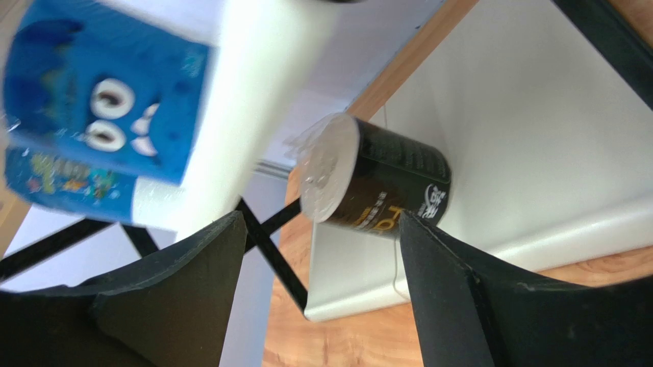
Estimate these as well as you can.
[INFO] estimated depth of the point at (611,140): 18.0 cm.
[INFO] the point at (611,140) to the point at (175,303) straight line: 22.6 cm.
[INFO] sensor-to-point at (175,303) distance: 8.2 cm.
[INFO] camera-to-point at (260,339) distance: 76.6 cm.
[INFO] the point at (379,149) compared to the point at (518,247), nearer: The point at (518,247).
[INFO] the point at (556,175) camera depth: 20.2 cm.
